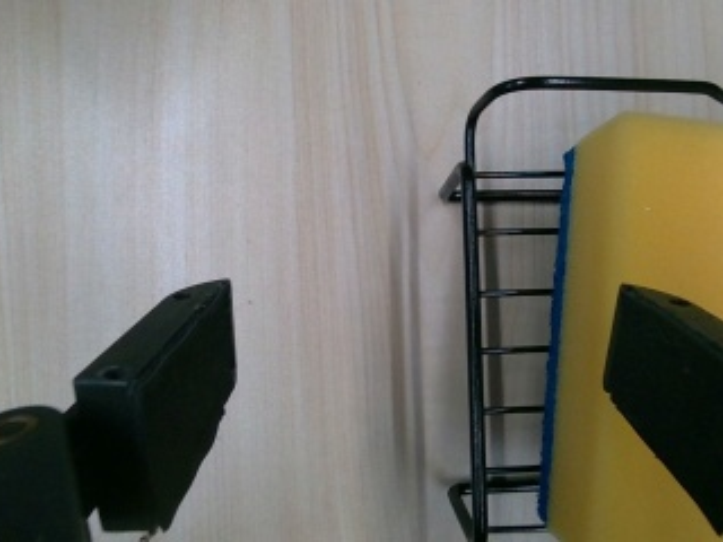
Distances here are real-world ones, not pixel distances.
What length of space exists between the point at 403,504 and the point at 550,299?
9.3 centimetres

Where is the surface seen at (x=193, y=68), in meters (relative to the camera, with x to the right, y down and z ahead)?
(-0.062, -0.075, 0.182)

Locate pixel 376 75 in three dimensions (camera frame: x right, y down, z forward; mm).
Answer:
(6, -73, 184)

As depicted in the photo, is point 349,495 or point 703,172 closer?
point 703,172

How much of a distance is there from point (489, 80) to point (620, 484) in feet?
0.469

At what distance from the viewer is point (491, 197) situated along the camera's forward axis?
18.1 cm

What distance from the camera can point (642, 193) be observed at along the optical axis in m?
0.116

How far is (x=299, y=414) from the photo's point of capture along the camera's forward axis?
178 millimetres

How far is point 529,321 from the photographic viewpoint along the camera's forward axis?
7.18 inches

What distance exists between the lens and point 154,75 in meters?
0.181

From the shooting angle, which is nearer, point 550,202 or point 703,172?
point 703,172

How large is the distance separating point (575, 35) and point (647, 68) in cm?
3.1

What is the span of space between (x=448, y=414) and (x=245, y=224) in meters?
0.102

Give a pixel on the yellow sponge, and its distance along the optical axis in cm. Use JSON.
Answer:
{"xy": [708, 272], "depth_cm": 11.4}

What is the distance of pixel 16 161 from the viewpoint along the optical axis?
178 mm

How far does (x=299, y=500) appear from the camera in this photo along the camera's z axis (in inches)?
6.98

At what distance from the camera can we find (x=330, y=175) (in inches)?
7.17

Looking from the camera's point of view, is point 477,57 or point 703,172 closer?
point 703,172
